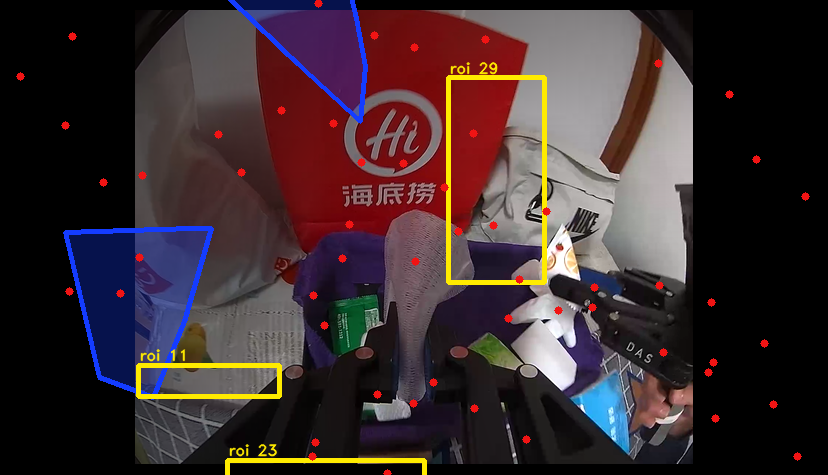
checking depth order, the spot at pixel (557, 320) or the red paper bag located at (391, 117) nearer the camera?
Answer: the red paper bag located at (391, 117)
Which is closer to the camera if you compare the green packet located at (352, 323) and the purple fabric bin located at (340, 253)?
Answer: the green packet
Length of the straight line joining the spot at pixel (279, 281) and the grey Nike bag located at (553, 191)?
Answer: 38.2 centimeters
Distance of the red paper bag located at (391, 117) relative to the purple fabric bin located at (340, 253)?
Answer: 15.6 centimeters
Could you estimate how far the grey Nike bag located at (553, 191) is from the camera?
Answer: 27.4 centimeters
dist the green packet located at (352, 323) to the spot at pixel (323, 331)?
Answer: 3.4 centimeters
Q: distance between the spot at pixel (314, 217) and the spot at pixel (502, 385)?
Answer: 23.5 centimeters
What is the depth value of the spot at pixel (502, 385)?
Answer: 6.3 centimeters
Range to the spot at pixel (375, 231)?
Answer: 26.6 centimeters
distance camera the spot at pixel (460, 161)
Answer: 21.8 centimeters
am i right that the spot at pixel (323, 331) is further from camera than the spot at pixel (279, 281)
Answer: no
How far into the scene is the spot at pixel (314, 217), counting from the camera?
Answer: 23.4 centimeters
